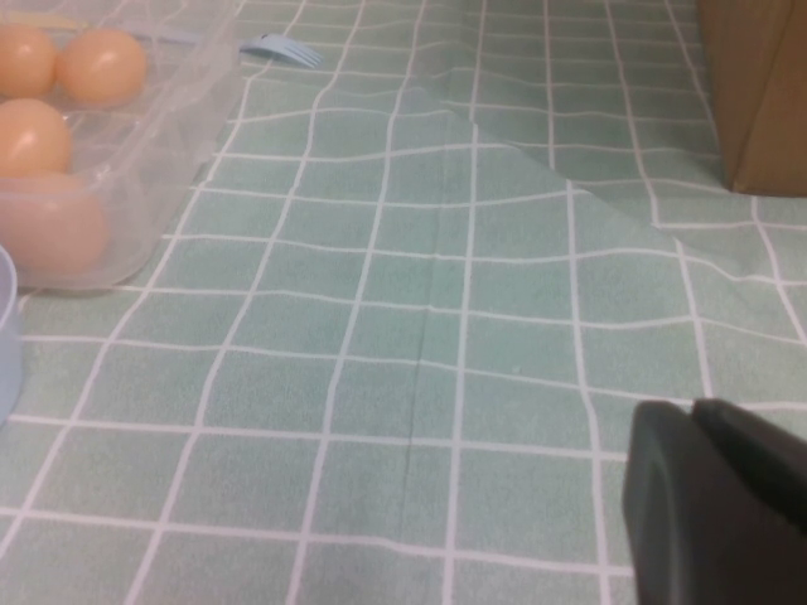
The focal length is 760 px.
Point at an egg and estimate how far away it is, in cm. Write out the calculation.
Pixel: (102, 66)
Edge pixels: (101, 29), (101, 106)
Size in the image = 106 - 29 = 77 px
True size ≈ 4.4 cm
Distance = focal length · true size / size in the image = 760 · 4.4 / 77 = 43.4 cm
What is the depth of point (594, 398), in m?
0.284
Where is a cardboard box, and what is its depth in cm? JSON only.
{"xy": [754, 38], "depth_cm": 37.2}
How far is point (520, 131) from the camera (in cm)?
43.9
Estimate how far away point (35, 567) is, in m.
0.240
